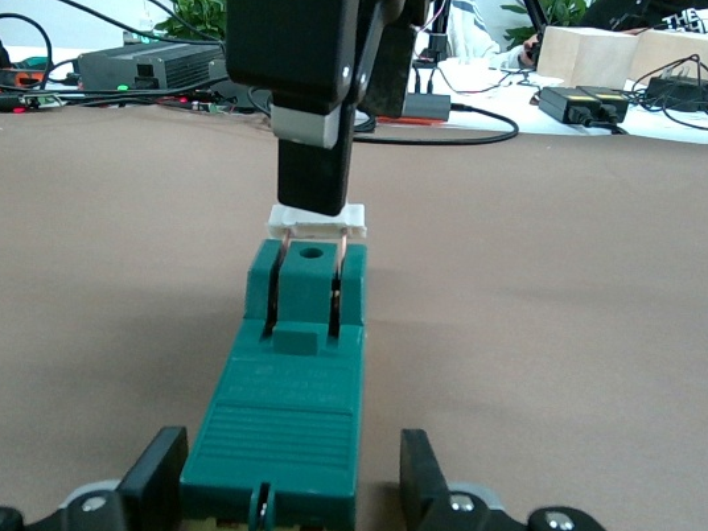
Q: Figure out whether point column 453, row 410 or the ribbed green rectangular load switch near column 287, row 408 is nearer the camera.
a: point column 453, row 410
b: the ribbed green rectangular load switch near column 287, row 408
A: b
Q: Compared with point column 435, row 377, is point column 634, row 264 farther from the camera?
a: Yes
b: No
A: a
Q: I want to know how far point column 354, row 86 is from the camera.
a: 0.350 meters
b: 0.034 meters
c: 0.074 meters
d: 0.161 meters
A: d
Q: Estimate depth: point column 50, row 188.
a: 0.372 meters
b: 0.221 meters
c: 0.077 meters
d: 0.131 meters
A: a
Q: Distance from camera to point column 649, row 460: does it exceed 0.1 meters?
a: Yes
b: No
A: a
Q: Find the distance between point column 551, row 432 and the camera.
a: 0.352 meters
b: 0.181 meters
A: b
